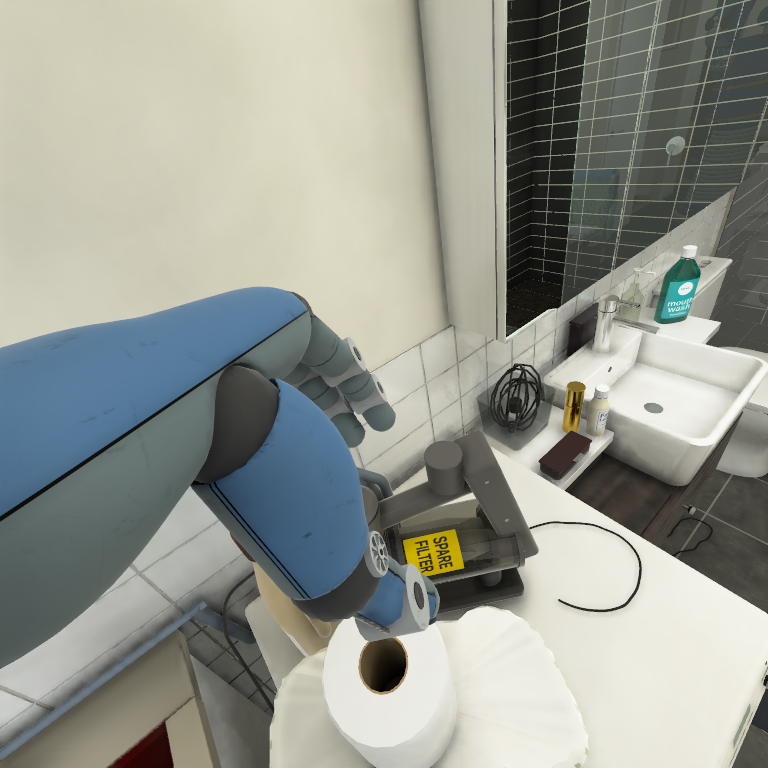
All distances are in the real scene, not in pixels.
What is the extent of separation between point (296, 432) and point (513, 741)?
0.404m

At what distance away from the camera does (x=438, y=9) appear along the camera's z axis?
49.1cm

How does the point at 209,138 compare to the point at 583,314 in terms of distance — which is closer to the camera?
the point at 209,138

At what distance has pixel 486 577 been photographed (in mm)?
584

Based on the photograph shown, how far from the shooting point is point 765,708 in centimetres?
103.8

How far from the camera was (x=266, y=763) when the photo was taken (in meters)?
0.687

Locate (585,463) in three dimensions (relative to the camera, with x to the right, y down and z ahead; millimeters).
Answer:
(458, 181, 851)

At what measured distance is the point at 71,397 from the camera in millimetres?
72

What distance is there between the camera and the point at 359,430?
0.306 m

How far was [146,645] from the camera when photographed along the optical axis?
1.984ft

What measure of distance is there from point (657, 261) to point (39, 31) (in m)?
1.665

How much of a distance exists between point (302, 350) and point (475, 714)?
1.313ft

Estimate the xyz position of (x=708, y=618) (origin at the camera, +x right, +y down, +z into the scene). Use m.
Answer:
(0.467, 0.337, 0.538)

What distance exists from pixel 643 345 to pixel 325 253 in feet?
3.378

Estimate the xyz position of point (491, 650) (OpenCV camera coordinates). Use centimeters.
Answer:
(11.7, 29.0, 40.6)

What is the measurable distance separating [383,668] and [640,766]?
358 millimetres

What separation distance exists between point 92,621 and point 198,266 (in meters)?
0.543

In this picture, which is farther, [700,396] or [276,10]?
[700,396]

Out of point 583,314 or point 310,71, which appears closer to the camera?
point 310,71

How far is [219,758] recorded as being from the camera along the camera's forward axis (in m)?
0.535

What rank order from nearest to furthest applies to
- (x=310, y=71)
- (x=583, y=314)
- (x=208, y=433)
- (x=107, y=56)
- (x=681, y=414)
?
1. (x=208, y=433)
2. (x=107, y=56)
3. (x=310, y=71)
4. (x=681, y=414)
5. (x=583, y=314)

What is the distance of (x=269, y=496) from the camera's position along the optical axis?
0.369 feet

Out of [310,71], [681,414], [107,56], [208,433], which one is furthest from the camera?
[681,414]
